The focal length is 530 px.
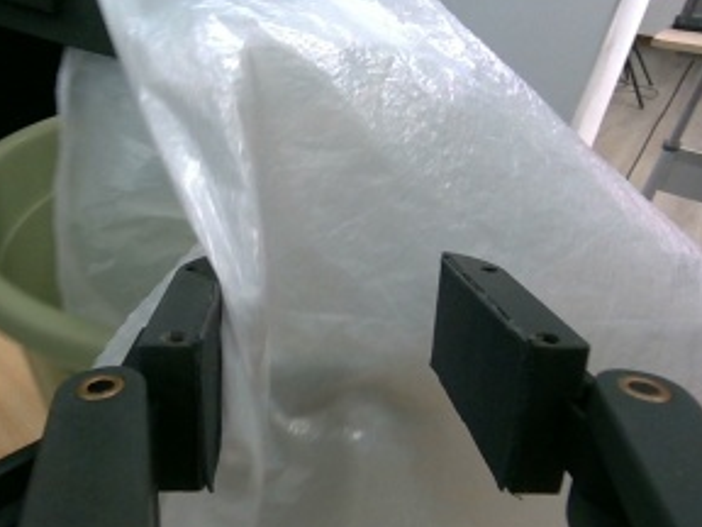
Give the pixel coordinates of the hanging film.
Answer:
(359, 157)

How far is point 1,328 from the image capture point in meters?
0.12

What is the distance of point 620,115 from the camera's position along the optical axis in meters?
3.42

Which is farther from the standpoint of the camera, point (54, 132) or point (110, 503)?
point (54, 132)

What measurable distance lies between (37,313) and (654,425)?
0.414 feet

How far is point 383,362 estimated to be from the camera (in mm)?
112

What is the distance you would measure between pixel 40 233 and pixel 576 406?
0.22m

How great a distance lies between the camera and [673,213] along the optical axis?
7.580 ft

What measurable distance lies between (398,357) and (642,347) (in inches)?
2.64

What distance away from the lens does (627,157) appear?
2785 mm

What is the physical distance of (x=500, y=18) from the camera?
1725 mm

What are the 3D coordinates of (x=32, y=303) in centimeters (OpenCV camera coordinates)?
(-8.0, 1.0, 12.5)

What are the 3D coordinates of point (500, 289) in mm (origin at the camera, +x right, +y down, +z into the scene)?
(24, 4, 90)

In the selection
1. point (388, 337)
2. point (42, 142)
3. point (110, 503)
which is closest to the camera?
point (110, 503)

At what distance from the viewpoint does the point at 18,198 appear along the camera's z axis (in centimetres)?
20.6

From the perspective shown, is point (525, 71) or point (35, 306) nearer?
point (35, 306)

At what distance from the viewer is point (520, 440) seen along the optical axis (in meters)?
0.08

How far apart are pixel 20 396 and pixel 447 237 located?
1.090 ft
